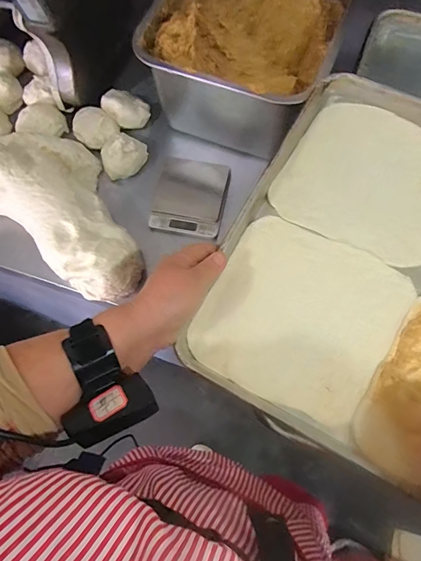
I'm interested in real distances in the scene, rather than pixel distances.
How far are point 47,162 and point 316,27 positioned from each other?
472mm

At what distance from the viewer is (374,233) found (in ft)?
1.381

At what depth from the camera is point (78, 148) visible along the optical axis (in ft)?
1.973

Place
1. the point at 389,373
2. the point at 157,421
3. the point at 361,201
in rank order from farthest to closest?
1. the point at 157,421
2. the point at 361,201
3. the point at 389,373

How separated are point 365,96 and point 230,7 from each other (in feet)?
1.006

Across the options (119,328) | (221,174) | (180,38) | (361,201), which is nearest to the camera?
(119,328)

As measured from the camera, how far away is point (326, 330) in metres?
0.393

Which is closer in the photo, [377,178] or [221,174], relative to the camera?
[377,178]

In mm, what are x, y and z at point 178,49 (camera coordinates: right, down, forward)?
(-43, -309, 514)

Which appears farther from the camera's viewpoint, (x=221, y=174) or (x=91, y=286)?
(x=221, y=174)

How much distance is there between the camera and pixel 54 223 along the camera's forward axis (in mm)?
518

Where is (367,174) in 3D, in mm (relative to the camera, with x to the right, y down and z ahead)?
(183, -124, 448)

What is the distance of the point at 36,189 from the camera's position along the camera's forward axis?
0.534 metres

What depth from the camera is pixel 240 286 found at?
0.414m

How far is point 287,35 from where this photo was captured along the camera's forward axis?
2.030ft

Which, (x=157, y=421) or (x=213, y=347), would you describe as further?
(x=157, y=421)

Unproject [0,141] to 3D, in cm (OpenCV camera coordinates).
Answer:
(-31.2, -20.6, 57.2)

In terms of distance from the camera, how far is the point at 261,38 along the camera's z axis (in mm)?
621

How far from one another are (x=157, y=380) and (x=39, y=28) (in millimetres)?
1063

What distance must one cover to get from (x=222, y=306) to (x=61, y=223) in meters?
0.260

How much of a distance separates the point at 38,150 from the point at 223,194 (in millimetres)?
290

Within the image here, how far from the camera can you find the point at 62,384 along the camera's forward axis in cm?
31.1

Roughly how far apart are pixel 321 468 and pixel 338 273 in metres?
0.995
